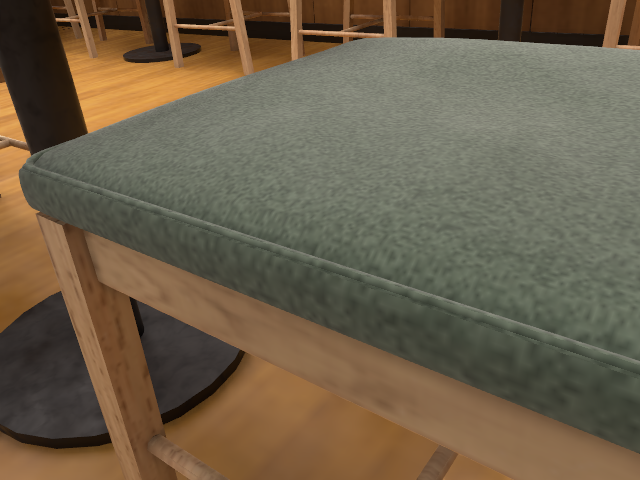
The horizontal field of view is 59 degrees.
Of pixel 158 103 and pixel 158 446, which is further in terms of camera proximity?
pixel 158 103

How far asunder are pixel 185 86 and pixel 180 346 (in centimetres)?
186.5

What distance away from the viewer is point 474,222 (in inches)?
9.28

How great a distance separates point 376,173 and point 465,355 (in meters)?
0.11

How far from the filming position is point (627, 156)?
28.4 cm

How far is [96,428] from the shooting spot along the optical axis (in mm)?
775

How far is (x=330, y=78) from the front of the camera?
0.46 metres

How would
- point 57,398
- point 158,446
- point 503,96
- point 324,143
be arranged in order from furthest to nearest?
1. point 57,398
2. point 158,446
3. point 503,96
4. point 324,143

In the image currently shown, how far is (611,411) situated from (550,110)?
245 mm

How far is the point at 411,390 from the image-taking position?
0.863 feet

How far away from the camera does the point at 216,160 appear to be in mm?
319

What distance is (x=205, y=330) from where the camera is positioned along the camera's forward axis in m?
0.35

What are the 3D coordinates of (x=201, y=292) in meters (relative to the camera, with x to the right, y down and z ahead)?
(-0.071, 0.031, 0.337)

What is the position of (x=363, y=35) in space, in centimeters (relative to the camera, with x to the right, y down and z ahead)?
(16.8, -78.9, 218.3)

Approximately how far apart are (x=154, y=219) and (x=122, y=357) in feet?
0.67

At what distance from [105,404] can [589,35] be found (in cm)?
250.9

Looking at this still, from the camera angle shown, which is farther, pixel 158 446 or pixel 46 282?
pixel 46 282

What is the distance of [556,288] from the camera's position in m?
0.20

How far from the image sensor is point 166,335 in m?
0.94

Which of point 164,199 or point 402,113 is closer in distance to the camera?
point 164,199

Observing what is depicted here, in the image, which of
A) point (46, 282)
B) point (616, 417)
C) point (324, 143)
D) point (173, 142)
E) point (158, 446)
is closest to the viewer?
point (616, 417)

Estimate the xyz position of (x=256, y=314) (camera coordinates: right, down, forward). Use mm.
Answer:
(-35, 41, 313)

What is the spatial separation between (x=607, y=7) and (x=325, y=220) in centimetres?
252.8
